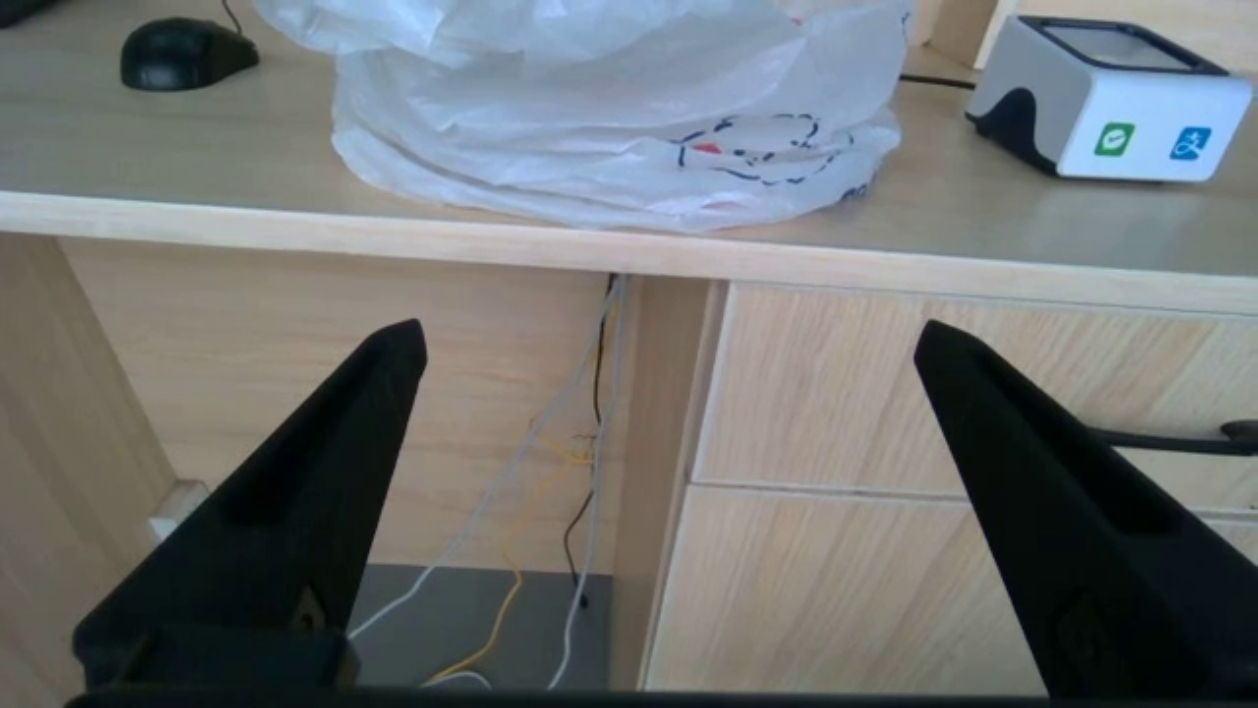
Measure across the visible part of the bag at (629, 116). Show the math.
True size ≈ 25.8 cm
Opposite edges: (333, 116), (891, 116)
Apparent size = 891 - 333 = 558 px
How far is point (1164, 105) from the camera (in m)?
0.336
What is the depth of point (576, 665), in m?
1.041
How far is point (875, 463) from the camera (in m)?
0.359
